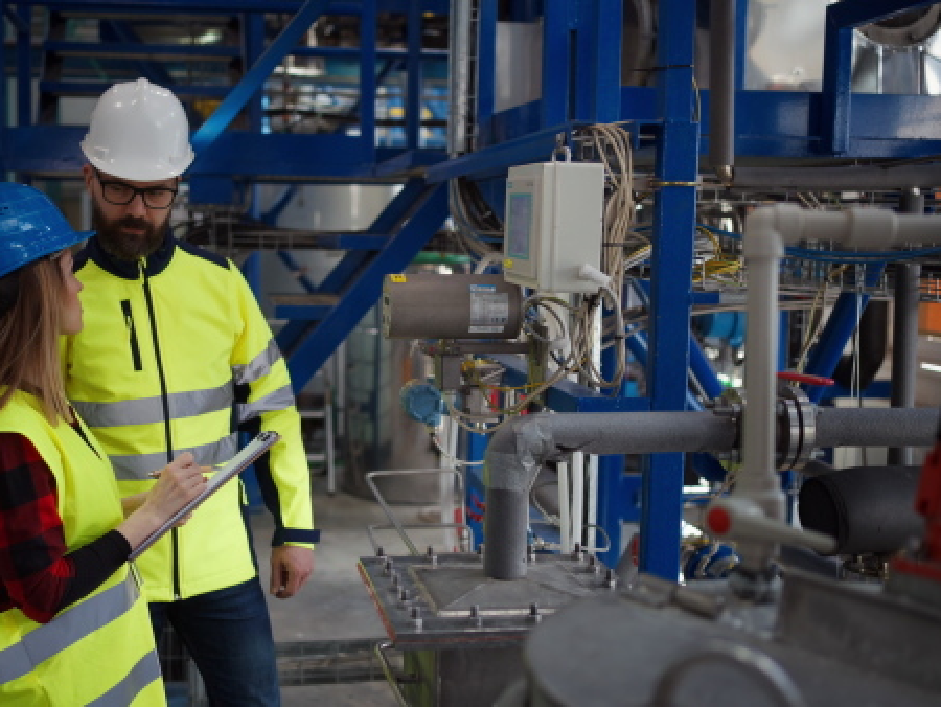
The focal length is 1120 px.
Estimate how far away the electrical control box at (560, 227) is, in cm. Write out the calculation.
Edge pixels: (553, 161), (553, 293)
Real span: about 29.9 cm
Span in the image = 293 - 161 = 132 px
Distance = focal length * real span / span in the image = 1120 * 29.9 / 132 = 253.7 cm
